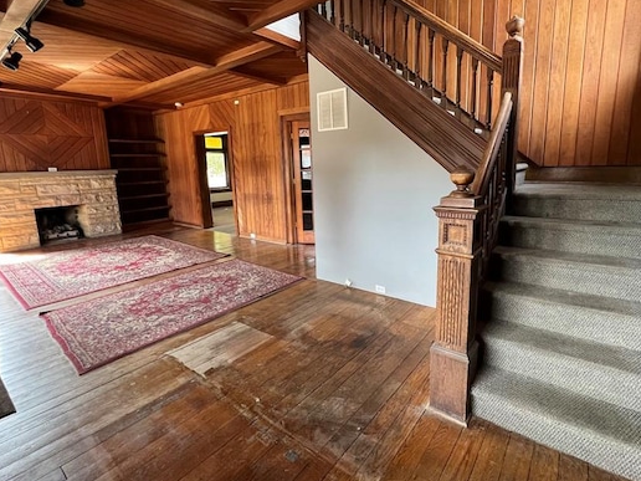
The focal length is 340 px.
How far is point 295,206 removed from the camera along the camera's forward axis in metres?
5.95

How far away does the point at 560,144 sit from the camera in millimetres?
3191

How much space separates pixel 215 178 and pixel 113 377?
1012cm

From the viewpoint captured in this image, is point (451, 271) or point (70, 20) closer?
point (451, 271)

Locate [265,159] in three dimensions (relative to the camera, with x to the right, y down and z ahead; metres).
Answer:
(-0.97, -1.47, 6.15)

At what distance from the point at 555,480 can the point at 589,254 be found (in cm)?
134

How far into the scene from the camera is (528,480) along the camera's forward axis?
4.87ft

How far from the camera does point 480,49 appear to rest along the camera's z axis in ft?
8.18

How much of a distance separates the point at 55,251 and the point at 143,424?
5.68 metres

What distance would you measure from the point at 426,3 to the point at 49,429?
193 inches

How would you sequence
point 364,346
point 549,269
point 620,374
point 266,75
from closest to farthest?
point 620,374, point 549,269, point 364,346, point 266,75

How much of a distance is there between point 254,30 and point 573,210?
3.22 m

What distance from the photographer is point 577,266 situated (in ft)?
6.35

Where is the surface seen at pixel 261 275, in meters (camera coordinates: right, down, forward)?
(-0.73, 0.43, 4.43)

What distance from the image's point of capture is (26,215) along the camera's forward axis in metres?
6.62

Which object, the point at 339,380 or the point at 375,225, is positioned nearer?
the point at 339,380

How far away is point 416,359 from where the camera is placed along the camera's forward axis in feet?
7.97

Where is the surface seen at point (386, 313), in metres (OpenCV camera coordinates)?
(0.63, 0.67, 3.16)

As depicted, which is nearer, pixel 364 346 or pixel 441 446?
pixel 441 446

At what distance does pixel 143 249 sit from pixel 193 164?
2417 millimetres

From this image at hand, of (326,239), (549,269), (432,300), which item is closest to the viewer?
(549,269)

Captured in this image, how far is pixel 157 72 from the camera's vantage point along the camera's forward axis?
16.9 feet

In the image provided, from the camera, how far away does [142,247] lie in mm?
6192
